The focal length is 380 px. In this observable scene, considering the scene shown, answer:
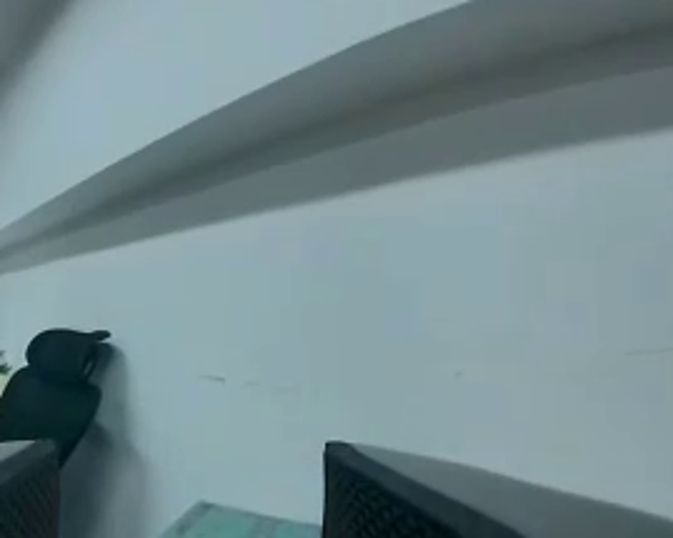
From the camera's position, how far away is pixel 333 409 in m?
0.63

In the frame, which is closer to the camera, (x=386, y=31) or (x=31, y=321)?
(x=386, y=31)

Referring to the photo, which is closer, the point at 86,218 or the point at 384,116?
the point at 384,116

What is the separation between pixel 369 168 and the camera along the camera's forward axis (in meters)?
0.69

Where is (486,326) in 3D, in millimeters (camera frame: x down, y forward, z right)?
(80, 562, 214)

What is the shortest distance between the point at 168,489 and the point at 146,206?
2.471 feet

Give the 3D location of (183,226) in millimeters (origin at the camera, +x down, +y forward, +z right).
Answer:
(-106, 872, -367)

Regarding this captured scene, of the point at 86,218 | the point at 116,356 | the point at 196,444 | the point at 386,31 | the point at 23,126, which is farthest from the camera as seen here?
the point at 23,126

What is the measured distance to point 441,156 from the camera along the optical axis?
632 mm

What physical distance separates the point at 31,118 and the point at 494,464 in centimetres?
204.2

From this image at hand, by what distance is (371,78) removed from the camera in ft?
2.03

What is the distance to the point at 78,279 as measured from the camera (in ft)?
3.52

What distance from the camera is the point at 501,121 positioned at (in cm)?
59.8

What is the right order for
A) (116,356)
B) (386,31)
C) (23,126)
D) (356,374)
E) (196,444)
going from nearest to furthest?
(386,31)
(356,374)
(196,444)
(116,356)
(23,126)

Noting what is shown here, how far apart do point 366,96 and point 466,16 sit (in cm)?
22.1

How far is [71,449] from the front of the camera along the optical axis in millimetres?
625

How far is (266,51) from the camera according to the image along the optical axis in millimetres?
631

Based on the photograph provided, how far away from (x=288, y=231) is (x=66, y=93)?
1.15 metres

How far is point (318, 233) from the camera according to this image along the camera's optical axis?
27.85 inches

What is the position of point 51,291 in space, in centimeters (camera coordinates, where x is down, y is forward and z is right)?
(9.8, 116.5, -107.3)

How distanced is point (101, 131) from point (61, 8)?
1.47 metres

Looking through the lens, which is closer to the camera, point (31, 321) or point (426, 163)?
point (426, 163)

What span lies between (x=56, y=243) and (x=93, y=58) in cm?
75.1
